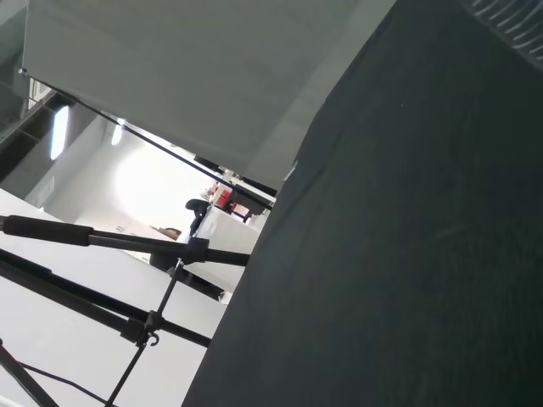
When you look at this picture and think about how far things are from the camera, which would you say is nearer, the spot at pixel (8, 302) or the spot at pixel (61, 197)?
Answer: spot at pixel (8, 302)
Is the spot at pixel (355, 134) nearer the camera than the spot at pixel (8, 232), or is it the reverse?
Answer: spot at pixel (355, 134)
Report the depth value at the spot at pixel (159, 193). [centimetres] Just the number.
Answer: 758.7
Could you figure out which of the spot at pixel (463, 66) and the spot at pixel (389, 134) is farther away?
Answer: spot at pixel (389, 134)
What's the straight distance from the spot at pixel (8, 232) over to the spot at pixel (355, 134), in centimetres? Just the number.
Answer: 56.6
